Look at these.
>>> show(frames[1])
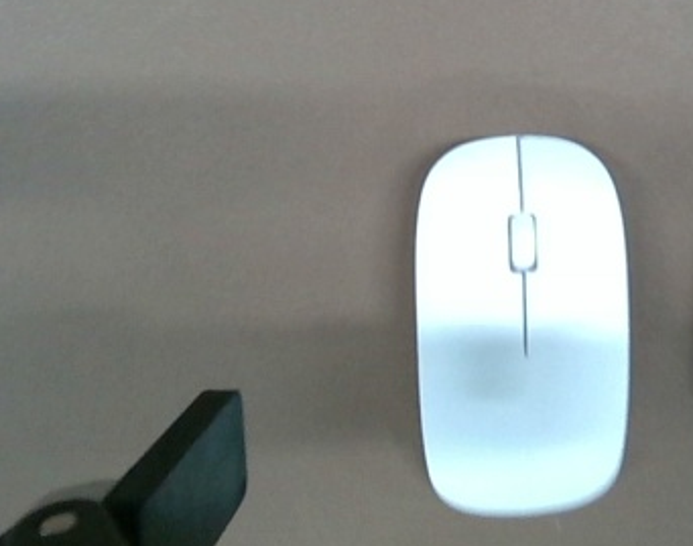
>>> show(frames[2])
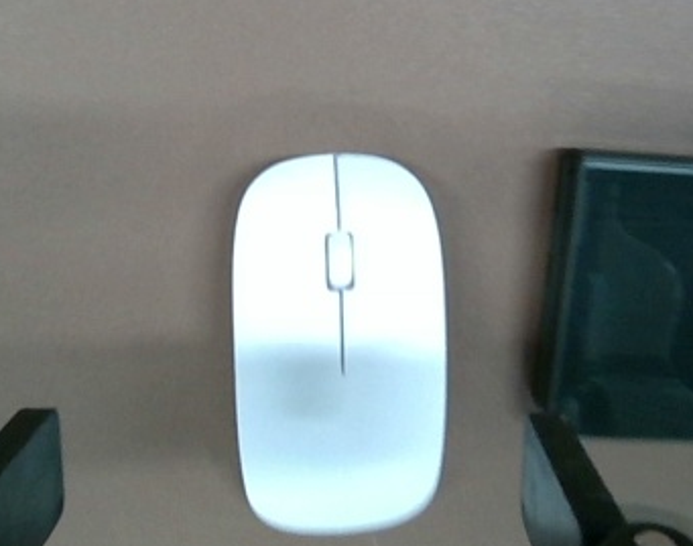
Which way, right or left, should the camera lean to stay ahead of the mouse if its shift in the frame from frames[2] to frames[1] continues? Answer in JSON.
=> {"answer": "right"}
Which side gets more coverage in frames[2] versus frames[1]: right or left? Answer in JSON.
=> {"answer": "right"}
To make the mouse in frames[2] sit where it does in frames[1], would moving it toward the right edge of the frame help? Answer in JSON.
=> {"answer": "yes"}
